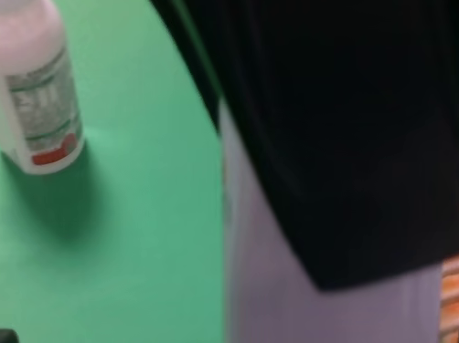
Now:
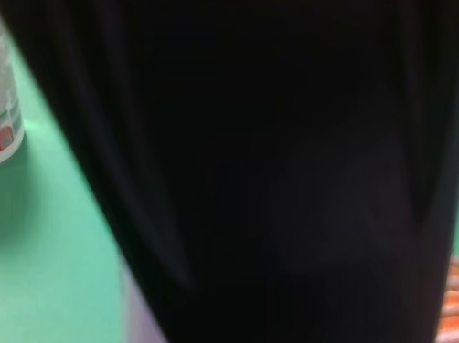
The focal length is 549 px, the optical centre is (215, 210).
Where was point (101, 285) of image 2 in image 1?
[160, 278]
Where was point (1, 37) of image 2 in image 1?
[65, 52]
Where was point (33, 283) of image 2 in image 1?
[99, 276]
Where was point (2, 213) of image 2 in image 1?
[68, 214]
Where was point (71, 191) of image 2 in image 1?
[129, 191]
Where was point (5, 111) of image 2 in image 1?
[68, 120]
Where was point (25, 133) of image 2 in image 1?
[85, 140]
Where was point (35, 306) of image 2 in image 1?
[101, 297]
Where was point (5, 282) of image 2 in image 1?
[73, 276]
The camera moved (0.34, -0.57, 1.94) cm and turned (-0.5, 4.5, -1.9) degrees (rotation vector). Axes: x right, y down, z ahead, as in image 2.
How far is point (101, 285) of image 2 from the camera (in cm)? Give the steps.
Same point in image 1: (160, 278)
Lens distortion: small
Without the rotation = (160, 278) rotated by (0.5, -4.5, 1.9) degrees = (114, 271)
Disparity in y = 271 − 285 = -14 px
Pixels from centre = 271 − 210 = 61 px
Depth = (focal length × move down − pixels from centre × move ahead) ÷ disparity = (549 × (-0.57) − 61 × 1.94) ÷ (-14) = (-312.93 − 118.34) ÷ (-14) = -431.27 ÷ (-14) = 30.8 cm
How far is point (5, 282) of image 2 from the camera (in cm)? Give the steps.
Same point in image 1: (73, 276)
Lens distortion: small
Without the rotation = (73, 276) rotated by (0.5, -4.5, 1.9) degrees = (24, 267)
Disparity in x = 24 − 5 = 19 px
Pixels from centre = 24 − 215 = -191 px
Depth = (focal length × move right − pixels from centre × move ahead) ÷ disparity = (549 × 0.34 − (-191) × 1.94) ÷ 19 = (186.66 − (-370.54)) ÷ 19 = 557.2 ÷ 19 = 29.3 cm
